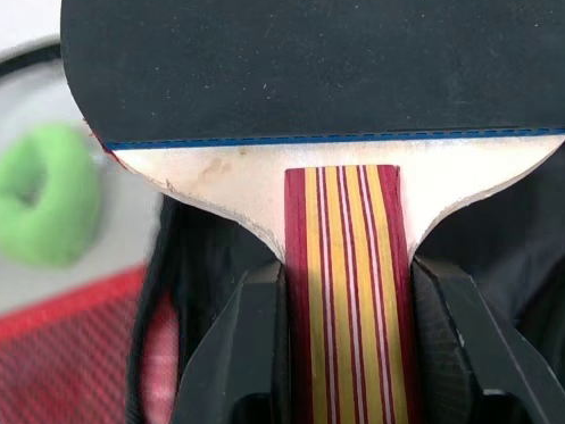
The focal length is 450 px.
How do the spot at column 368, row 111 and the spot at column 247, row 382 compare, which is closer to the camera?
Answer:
spot at column 247, row 382
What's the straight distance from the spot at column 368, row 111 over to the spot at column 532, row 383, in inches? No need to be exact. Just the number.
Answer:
3
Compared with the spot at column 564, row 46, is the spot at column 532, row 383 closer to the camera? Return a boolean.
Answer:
true
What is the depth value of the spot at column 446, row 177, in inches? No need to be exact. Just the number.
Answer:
4
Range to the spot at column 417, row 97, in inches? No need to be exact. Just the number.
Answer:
4
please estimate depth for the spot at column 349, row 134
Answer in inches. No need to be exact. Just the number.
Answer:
4
